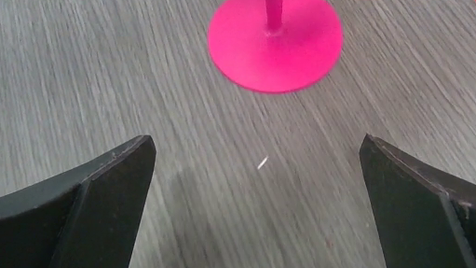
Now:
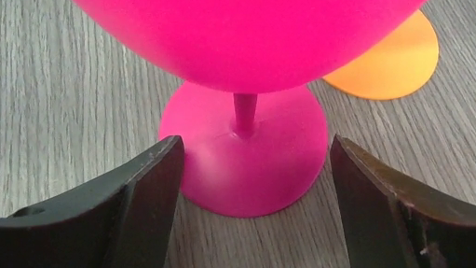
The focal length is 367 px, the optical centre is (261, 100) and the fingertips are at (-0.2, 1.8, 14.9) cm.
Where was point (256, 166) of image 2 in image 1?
[290, 54]
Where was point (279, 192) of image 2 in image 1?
[311, 70]
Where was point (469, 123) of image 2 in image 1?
[454, 0]
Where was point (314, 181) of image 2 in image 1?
[337, 60]
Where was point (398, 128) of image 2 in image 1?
[396, 13]
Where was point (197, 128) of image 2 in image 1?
[238, 35]
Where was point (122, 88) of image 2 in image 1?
[170, 20]
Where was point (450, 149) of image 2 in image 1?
[441, 21]
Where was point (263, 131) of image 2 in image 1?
[290, 28]
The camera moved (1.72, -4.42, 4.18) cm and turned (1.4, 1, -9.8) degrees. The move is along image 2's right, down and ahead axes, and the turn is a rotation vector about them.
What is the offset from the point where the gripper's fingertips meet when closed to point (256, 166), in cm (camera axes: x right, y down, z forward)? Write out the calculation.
Same point in image 1: (290, 54)
Lens distortion: small
Without the rotation = (290, 54) rotated by (-1.4, -1, 9.8) degrees = (290, 68)
Disparity in y = 68 - 166 = -98 px
Pixels from centre = 68 - 100 = -32 px
Depth = (focal length * move down - pixels from centre * move ahead) / disparity = (367 * (-4.42) - (-32) * 4.18) / (-98) = (-1622.14 - (-133.76)) / (-98) = -1488.38 / (-98) = 15.2 cm
Right of the camera = (x - centre x) * depth / focal length = (256 - 261) * 15.2 / 367 = -0.2 cm
Down from the camera = (y - centre y) * depth / focal length = (166 - 100) * 15.2 / 367 = 2.7 cm
From the fingertips = (right, down, depth) - fingertips = (-0.2, 2.7, 15.2) - (-0.2, 1.8, 14.9) = (0.0, 0.9, 0.3) cm
Between the fingers? yes
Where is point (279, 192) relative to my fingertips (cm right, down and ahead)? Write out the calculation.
Same point in image 1: (311, 70)
Lens distortion: small
Without the rotation = (311, 70) rotated by (-1.4, -1, 9.8) degrees = (308, 87)
Disparity in y = 87 - 192 = -105 px
Pixels from centre = 87 - 100 = -13 px
Depth = (focal length * move down - pixels from centre * move ahead) / disparity = (367 * (-4.42) - (-13) * 4.18) / (-105) = (-1622.14 - (-54.34)) / (-105) = -1567.8 / (-105) = 14.9 cm
Right of the camera = (x - centre x) * depth / focal length = (279 - 261) * 14.9 / 367 = 0.7 cm
Down from the camera = (y - centre y) * depth / focal length = (192 - 100) * 14.9 / 367 = 3.7 cm
From the fingertips = (right, down, depth) - fingertips = (0.7, 3.7, 14.9) - (-0.2, 1.8, 14.9) = (0.9, 1.9, 0.0) cm
Between the fingers? maybe
